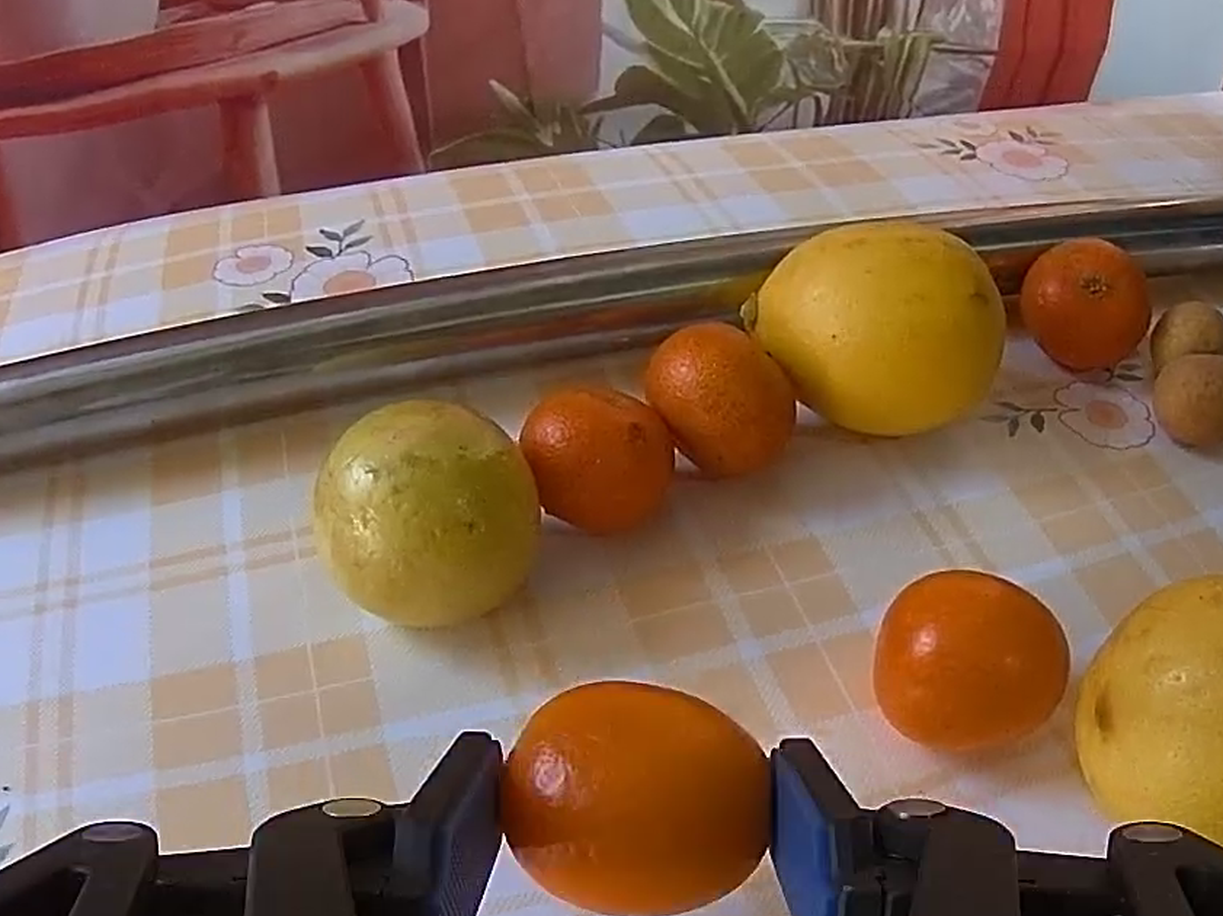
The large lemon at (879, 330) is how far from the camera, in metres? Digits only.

0.247

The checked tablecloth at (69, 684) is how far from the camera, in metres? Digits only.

0.217

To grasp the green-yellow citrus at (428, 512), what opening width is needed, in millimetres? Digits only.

47

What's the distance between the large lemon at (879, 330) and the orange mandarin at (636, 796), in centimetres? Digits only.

14.8

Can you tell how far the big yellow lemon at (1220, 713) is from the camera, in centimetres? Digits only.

16.3

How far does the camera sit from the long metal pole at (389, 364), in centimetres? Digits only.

27.6

